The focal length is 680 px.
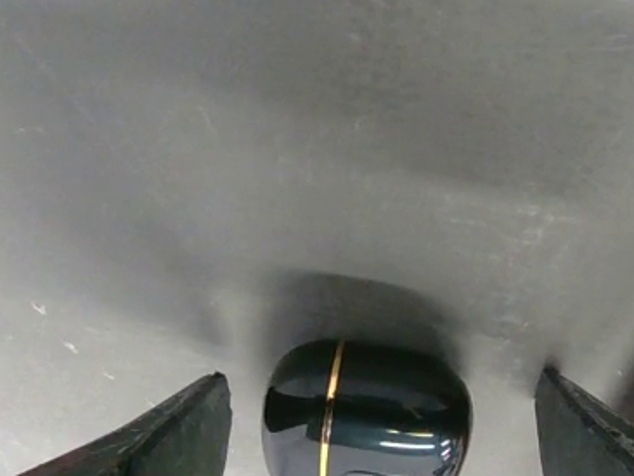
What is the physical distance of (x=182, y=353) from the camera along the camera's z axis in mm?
162

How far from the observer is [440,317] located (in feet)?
0.439

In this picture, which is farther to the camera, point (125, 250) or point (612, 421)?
point (125, 250)

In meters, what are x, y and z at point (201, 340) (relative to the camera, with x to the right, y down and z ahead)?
(-0.026, 0.023, 0.156)

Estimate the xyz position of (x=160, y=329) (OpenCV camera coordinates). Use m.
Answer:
(-0.035, 0.021, 0.157)

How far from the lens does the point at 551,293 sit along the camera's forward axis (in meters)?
0.123

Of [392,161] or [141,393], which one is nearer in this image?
[392,161]

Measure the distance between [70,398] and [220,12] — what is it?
0.128 meters

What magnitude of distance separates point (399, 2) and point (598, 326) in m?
0.073

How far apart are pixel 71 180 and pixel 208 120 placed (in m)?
0.033

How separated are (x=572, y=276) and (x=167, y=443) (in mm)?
75

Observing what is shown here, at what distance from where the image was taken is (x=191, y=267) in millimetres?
140

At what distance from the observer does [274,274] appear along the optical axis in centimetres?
13.6

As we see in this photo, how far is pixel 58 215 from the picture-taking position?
0.138 meters

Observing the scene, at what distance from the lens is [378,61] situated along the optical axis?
9.9 cm

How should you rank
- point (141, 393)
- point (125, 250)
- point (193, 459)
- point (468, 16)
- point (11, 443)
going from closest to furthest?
point (468, 16)
point (193, 459)
point (125, 250)
point (141, 393)
point (11, 443)

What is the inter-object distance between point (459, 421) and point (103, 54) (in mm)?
90

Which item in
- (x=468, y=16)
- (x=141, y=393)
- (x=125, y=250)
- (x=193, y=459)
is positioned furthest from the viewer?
(x=141, y=393)

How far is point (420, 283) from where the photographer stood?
12.8 cm

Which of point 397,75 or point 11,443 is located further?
point 11,443

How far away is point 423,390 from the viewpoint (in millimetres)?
128

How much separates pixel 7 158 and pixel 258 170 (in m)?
0.047

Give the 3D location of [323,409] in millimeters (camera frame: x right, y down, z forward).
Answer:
(1, 33, 131)
